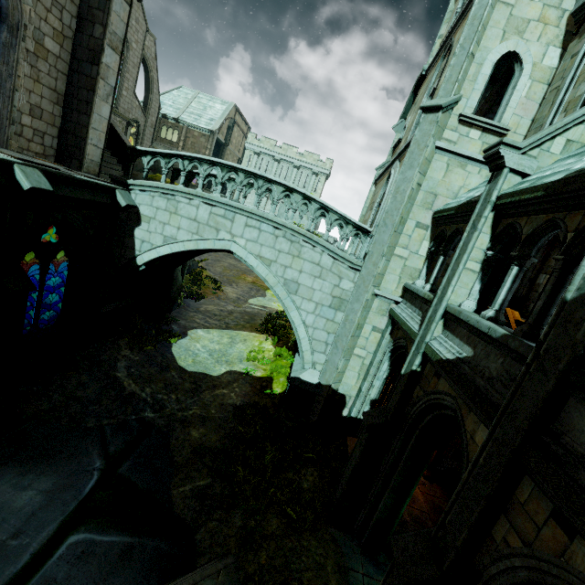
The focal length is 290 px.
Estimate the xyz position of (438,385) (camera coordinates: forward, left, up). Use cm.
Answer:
(583, -290, -185)

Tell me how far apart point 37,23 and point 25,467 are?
11.9 meters

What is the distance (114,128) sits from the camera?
1252cm

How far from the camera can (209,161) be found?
9.98 m

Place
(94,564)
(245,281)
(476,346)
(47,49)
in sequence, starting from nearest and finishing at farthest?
(476,346) → (94,564) → (47,49) → (245,281)

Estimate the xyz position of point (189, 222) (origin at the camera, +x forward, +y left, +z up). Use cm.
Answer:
(1026, 361, 245)

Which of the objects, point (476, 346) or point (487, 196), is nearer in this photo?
point (476, 346)

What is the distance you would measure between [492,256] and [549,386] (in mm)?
3477

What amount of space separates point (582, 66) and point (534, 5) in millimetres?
2626

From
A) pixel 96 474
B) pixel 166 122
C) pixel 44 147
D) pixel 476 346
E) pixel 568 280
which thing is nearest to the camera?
pixel 568 280

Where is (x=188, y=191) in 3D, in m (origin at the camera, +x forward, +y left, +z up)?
(9.91, 3.51, 3.42)

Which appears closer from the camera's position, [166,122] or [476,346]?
[476,346]

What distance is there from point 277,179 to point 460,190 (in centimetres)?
574

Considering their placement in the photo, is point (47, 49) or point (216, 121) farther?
point (216, 121)

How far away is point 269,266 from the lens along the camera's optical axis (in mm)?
10258

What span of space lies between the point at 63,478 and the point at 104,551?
207cm

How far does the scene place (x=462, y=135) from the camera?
28.5ft

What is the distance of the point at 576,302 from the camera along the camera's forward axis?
3.25 m

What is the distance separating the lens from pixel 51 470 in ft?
22.6

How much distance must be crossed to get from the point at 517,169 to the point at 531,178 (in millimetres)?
368

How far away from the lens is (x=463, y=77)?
8.36 m

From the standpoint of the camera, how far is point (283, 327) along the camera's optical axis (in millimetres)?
17297

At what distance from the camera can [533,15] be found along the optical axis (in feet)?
26.3
